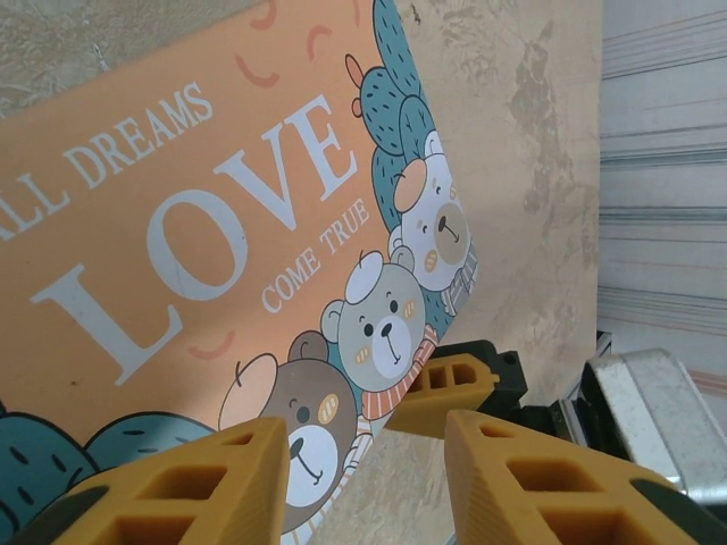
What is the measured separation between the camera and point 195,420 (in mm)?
104

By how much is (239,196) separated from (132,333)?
39 millimetres

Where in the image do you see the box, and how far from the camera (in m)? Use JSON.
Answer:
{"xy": [136, 148], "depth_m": 0.089}

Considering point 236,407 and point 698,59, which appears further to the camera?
point 698,59

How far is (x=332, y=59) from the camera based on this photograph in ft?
0.40

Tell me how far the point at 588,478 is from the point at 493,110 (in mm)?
322

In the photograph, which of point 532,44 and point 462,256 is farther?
point 532,44

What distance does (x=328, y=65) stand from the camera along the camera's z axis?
0.12 m

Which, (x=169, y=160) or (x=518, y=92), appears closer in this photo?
(x=169, y=160)

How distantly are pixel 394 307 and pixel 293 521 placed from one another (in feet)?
0.24

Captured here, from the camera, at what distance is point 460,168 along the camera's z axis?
12.29 inches

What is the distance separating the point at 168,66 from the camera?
9.2 centimetres

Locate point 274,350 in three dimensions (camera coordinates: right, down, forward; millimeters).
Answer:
(-23, 21, 118)

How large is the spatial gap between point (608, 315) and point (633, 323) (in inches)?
1.33

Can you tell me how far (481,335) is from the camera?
358 millimetres

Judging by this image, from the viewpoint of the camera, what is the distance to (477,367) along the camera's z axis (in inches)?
7.85

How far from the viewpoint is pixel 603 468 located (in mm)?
66

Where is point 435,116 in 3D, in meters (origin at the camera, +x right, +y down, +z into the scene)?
(0.049, -0.100, 0.284)
